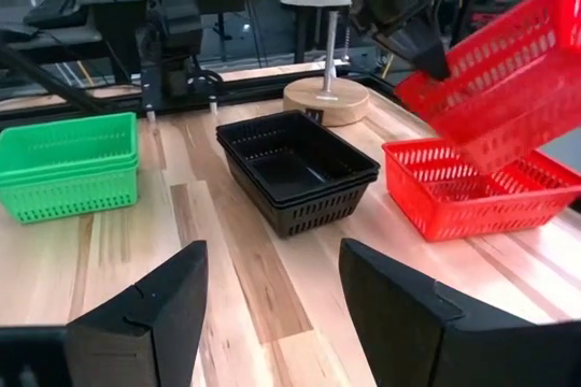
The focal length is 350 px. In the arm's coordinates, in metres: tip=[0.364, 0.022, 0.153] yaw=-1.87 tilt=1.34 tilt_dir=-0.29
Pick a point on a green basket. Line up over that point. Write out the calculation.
Green basket: pixel (57, 146)
Spot straight below the gripper: below the picture
Gap right in the picture ≈ -0.247 m
Gap up in the picture ≈ 0.313 m
Picture right, in the arm's axes = (cos(yaw), sin(yaw)) = (cos(-1.87), sin(-1.87)) = (-0.295, -0.956)
Picture up, in the arm's axes = (-sin(yaw), cos(yaw)) = (0.956, -0.295)
Move = gap right * picture right + gap up * picture up = -0.247 * (-0.295, -0.956) + 0.313 * (0.956, -0.295) = (0.372, 0.144) m
New position = tip + move = (0.364, 0.022) + (0.372, 0.144) = (0.736, 0.166) m
Length of the move = sqrt(0.372^2 + 0.144^2) = 0.399 m
Lined up before the move (within 0.02 m)? 0.399 >= 0.02, so no
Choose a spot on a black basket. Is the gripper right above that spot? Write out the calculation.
Black basket: pixel (303, 173)
Spot straight below the gripper: below the picture
Gap right in the picture ≈ 0.055 m
Gap up in the picture ≈ 0.283 m
Picture right, in the arm's axes = (cos(yaw), sin(yaw)) = (cos(-1.87), sin(-1.87)) = (-0.295, -0.956)
Picture up, in the arm's axes = (-sin(yaw), cos(yaw)) = (0.956, -0.295)
Move = gap right * picture right + gap up * picture up = 0.055 * (-0.295, -0.956) + 0.283 * (0.956, -0.295) = (0.254, -0.136) m
New position = tip + move = (0.364, 0.022) + (0.254, -0.136) = (0.618, -0.114) m
Length of the move = sqrt(0.254^2 + (-0.136)^2) = 0.288 m
Lined up (within 0.02 m)? 0.288 >= 0.02, so no
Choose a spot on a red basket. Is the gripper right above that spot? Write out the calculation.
Red basket: pixel (504, 106)
Spot straight below the gripper: below the picture
Gap right in the picture ≈ 0.204 m
Gap up in the picture ≈ 0.199 m
Picture right, in the arm's axes = (cos(yaw), sin(yaw)) = (cos(-1.87), sin(-1.87)) = (-0.295, -0.956)
Picture up, in the arm's axes = (-sin(yaw), cos(yaw)) = (0.956, -0.295)
Move = gap right * picture right + gap up * picture up = 0.204 * (-0.295, -0.956) + 0.199 * (0.956, -0.295) = (0.130, -0.254) m
New position = tip + move = (0.364, 0.022) + (0.130, -0.254) = (0.494, -0.232) m
Length of the move = sqrt(0.130^2 + (-0.254)^2) = 0.285 m
Lined up (within 0.02 m)? 0.285 >= 0.02, so no
